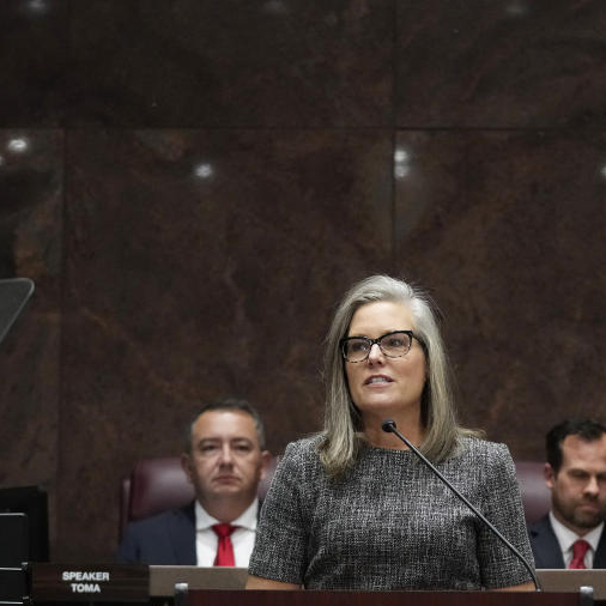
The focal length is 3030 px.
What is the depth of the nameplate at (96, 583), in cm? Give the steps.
Endpoints: (29, 583), (149, 583)
Real size ≈ 29.5 cm
Size in pixels = 149 − 29 = 120 px
Distance = focal length × real size / size in pixels = 3030 × 29.5 / 120 = 744.9 cm
